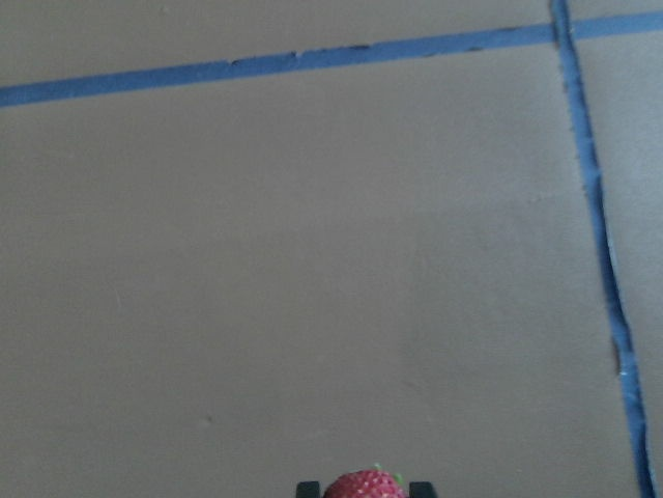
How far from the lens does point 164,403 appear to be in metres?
0.215

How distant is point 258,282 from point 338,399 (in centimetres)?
6.4

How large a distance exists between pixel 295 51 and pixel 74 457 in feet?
0.695

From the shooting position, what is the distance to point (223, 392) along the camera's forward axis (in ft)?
0.710

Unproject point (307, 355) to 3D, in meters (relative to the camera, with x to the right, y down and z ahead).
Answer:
(-0.011, 0.047, 0.220)

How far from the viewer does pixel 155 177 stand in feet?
0.739

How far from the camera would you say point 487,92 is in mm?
238

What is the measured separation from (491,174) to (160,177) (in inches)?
6.22

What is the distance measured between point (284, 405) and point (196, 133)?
13.3 cm

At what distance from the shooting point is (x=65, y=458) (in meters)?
0.210

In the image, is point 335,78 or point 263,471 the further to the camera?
point 335,78

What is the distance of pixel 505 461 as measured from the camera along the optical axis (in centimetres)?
22.0

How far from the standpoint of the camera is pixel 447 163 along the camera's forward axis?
0.233 metres

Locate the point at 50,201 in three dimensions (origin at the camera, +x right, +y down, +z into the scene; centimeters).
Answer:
(-13.0, -2.3, 22.2)

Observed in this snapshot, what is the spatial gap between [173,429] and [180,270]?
2.78 inches

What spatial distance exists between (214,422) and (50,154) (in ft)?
0.477

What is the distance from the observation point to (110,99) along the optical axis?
0.228 meters

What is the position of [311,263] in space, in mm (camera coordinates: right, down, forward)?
(-10, 5, 224)

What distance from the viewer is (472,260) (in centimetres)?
22.9

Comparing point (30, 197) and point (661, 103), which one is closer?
point (30, 197)
